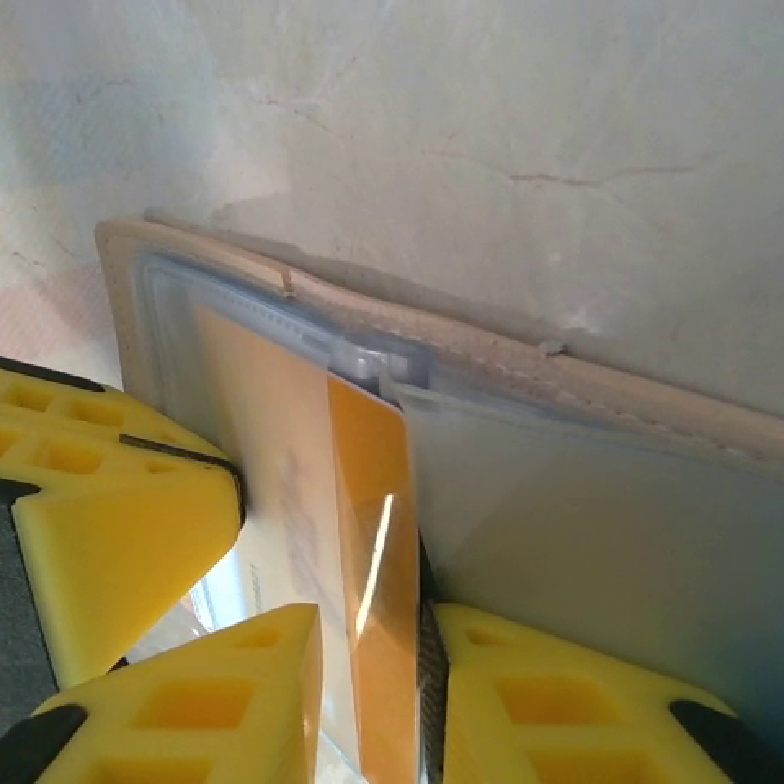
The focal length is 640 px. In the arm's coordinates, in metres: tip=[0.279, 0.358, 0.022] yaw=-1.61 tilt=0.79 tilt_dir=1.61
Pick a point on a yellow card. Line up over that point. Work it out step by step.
Yellow card: at (371, 490)
Where the gripper would land: (390, 622)
Error right in the picture ~ -0.006 m
Error up in the picture ~ 0.021 m
Picture right, in the arm's axes = (cos(yaw), sin(yaw)) = (cos(-1.61), sin(-1.61)) = (-0.039, -0.999)
Picture up, in the arm's axes = (-sin(yaw), cos(yaw)) = (0.999, -0.039)
Move = error right * picture right + error up * picture up = -0.006 * (-0.039, -0.999) + 0.021 * (0.999, -0.039) = (0.021, 0.005) m
Goal = tip + move = (0.279, 0.358) + (0.021, 0.005) = (0.300, 0.363) m
Length of the move = sqrt(0.021**2 + 0.005**2) = 0.022 m
Lined up before the move (within 0.02 m)? 0.022 >= 0.02, so no
